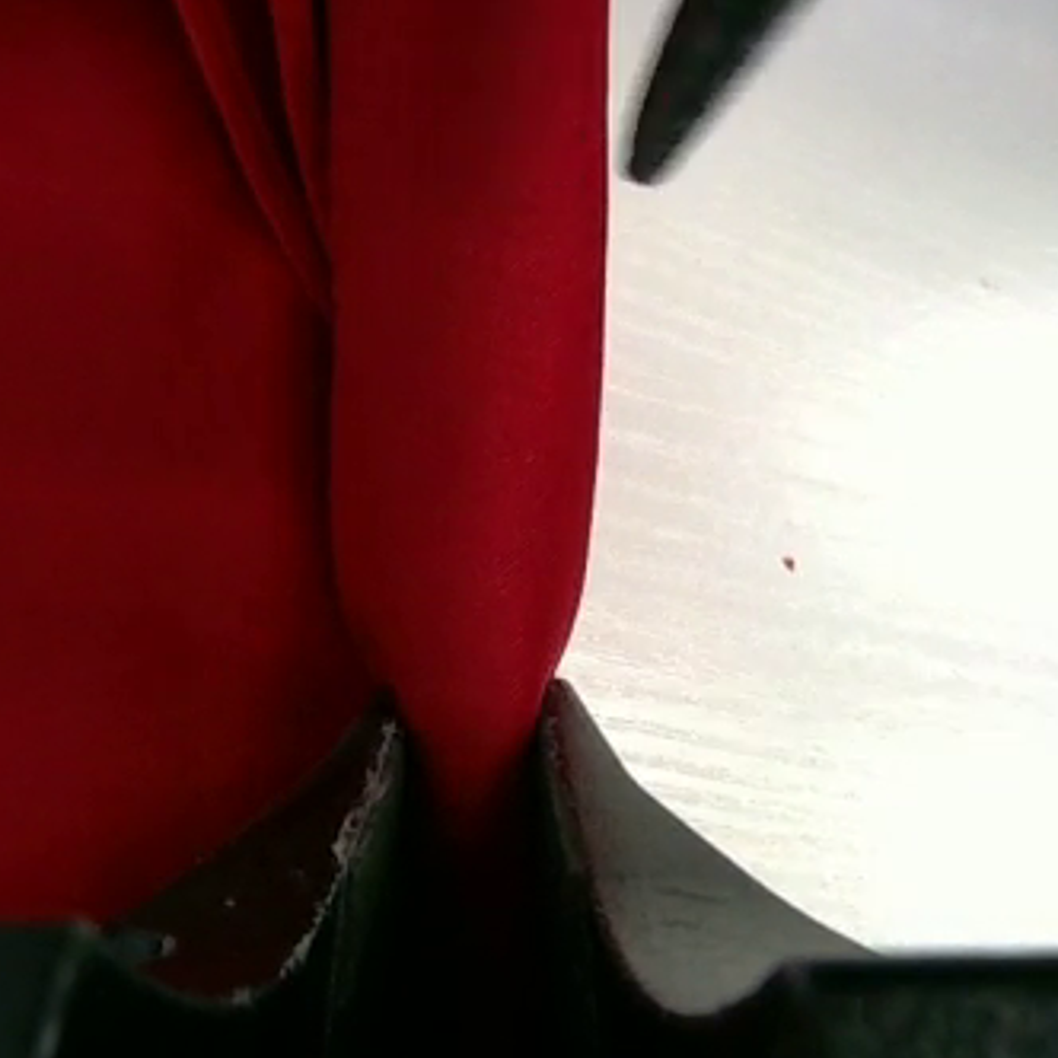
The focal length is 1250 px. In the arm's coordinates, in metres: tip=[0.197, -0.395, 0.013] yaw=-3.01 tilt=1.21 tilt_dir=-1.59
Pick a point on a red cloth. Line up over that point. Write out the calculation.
Red cloth: pixel (466, 266)
Spot straight below the gripper: (462, 712)
Error right in the picture ≈ -0.007 m
Error up in the picture ≈ 0.048 m
Picture right, in the arm's axes = (cos(yaw), sin(yaw)) = (cos(-3.01), sin(-3.01)) = (-0.991, -0.131)
Picture up, in the arm's axes = (-sin(yaw), cos(yaw)) = (0.131, -0.991)
Move = error right × picture right + error up × picture up = -0.007 × (-0.991, -0.131) + 0.048 × (0.131, -0.991) = (0.013, -0.047) m
New position = tip + move = (0.197, -0.395) + (0.013, -0.047) = (0.210, -0.442) m
Length of the move = √(0.013² + (-0.047)²) = 0.049 m
Lined up before moving (within 0.02 m)? 0.049 ≥ 0.02, so no
